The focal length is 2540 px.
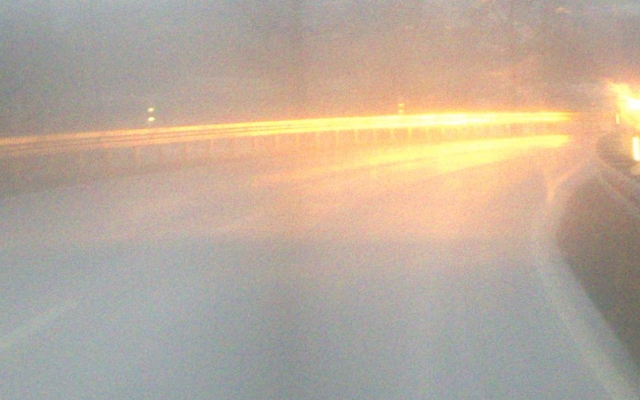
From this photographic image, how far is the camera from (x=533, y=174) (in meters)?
20.5

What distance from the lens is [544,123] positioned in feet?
66.6

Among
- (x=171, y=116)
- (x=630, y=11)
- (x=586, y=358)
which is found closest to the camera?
(x=586, y=358)

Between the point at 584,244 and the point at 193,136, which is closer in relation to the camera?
the point at 584,244

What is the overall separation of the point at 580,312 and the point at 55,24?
4490 centimetres

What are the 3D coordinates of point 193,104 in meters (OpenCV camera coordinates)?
(-2.21, -1.67, 44.30)

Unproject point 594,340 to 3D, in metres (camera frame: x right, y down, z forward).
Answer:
(1.70, 0.86, 15.78)

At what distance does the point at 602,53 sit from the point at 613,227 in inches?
54.9

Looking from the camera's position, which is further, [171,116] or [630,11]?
[171,116]

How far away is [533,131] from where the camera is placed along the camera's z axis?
20.7 m

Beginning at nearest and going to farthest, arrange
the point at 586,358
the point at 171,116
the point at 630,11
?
the point at 586,358
the point at 630,11
the point at 171,116

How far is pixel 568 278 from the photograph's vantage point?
806 inches

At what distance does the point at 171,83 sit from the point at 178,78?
17cm

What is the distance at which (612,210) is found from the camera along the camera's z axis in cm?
2044

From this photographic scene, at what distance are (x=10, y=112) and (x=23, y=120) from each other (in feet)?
1.24

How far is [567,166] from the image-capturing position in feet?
67.1

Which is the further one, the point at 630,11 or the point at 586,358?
the point at 630,11

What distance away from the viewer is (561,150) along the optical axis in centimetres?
2040

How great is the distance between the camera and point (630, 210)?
20.4 meters

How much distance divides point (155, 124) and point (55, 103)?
18.4 meters

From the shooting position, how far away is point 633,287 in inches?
792

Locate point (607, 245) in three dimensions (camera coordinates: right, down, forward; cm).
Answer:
(282, 44, 2491)

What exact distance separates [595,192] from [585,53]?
112 centimetres
